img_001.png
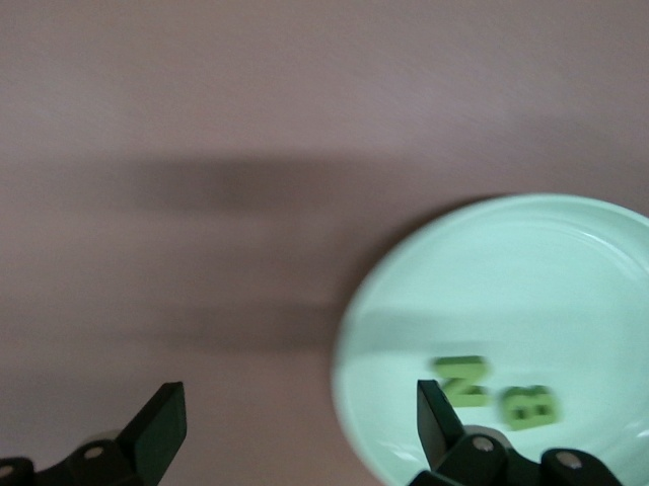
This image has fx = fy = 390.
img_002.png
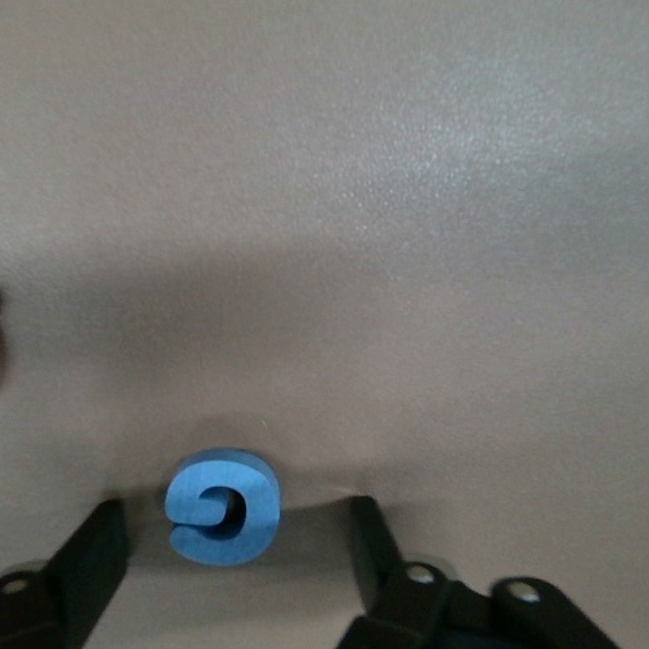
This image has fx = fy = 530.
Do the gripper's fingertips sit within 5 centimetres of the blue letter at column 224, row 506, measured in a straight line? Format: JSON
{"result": true}

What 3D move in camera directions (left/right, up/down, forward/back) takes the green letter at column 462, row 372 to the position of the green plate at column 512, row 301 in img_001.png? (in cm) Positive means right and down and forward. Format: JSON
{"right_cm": 2.6, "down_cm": -4.1, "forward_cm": -0.5}

